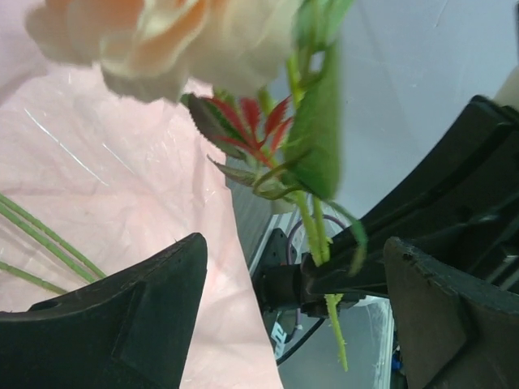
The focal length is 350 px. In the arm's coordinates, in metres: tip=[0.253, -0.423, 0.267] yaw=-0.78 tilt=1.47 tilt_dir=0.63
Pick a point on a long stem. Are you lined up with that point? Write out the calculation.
Long stem: at (32, 281)
Going straight down, the gripper lands at: (24, 302)
Error right in the image: about 0.000 m
Error up in the image: about 0.016 m
Image right, in the arm's axes = (cos(yaw), sin(yaw)) = (cos(-0.78), sin(-0.78)) = (0.711, -0.703)
Image up, in the arm's axes = (-sin(yaw), cos(yaw)) = (0.703, 0.711)
Move = error right * image right + error up * image up = 0.000 * (0.711, -0.703) + 0.016 * (0.703, 0.711) = (0.011, 0.011) m
New position = tip + move = (0.253, -0.423) + (0.011, 0.011) = (0.264, -0.412) m
Distance to move = sqrt(0.011^2 + 0.011^2) = 0.016 m
Lined up (within 0.02 m)? 0.016 < 0.02, so yes
